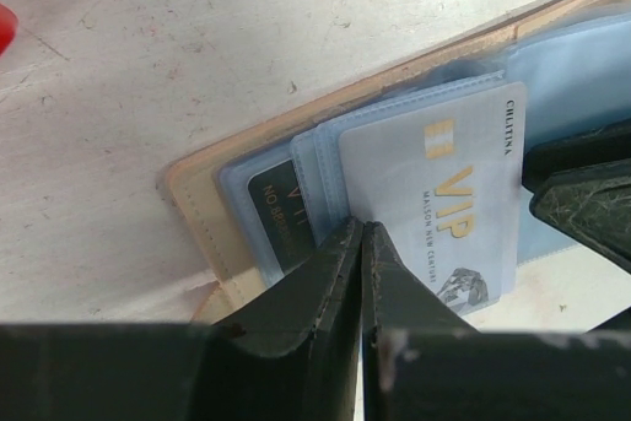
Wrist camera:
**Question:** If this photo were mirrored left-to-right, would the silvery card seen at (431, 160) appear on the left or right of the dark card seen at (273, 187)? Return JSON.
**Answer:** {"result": "left"}

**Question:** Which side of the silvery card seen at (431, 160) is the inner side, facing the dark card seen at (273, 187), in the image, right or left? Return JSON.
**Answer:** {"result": "left"}

